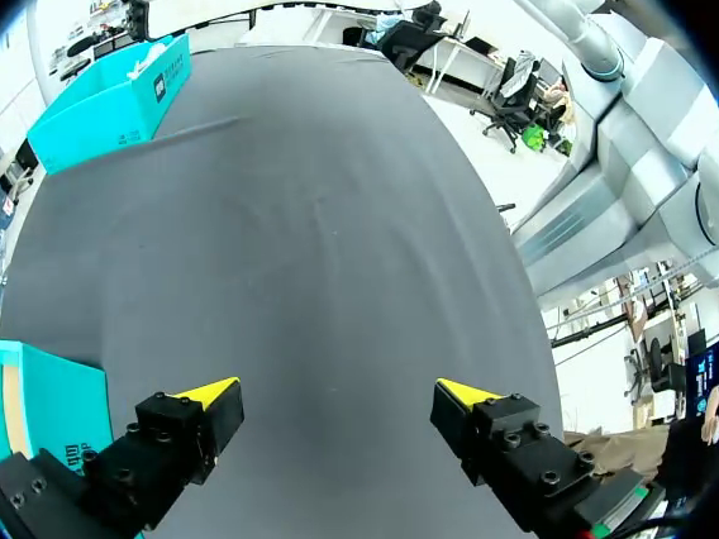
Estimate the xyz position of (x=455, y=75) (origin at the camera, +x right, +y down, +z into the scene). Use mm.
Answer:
(1400, -2747, 2870)

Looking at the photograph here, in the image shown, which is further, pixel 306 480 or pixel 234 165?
pixel 234 165

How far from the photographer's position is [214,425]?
0.215 feet

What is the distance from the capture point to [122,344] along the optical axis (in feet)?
0.671

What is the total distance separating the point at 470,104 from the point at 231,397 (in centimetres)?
379.5

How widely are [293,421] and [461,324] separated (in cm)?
24.4

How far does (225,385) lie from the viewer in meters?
0.081

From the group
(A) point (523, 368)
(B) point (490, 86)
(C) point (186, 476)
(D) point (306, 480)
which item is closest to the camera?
(C) point (186, 476)

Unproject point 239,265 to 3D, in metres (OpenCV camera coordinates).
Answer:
(-0.139, -0.006, 0.291)

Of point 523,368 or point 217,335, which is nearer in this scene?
point 217,335

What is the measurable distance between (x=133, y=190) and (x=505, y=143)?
3.298 metres

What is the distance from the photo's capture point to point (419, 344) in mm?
310

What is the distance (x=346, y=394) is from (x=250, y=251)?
0.653 feet

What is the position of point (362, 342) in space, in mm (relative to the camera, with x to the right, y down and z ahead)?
(4, 81, 292)

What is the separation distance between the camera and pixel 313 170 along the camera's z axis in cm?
39.0

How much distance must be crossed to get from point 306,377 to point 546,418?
0.395 metres

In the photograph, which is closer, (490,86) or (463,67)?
(463,67)

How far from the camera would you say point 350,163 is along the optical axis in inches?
16.44

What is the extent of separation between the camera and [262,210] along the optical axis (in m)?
0.333

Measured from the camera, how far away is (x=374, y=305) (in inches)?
12.44

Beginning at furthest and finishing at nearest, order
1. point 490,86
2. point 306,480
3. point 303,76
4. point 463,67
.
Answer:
point 490,86 > point 463,67 > point 303,76 > point 306,480

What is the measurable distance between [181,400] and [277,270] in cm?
24.6

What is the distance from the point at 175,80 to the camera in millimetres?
385
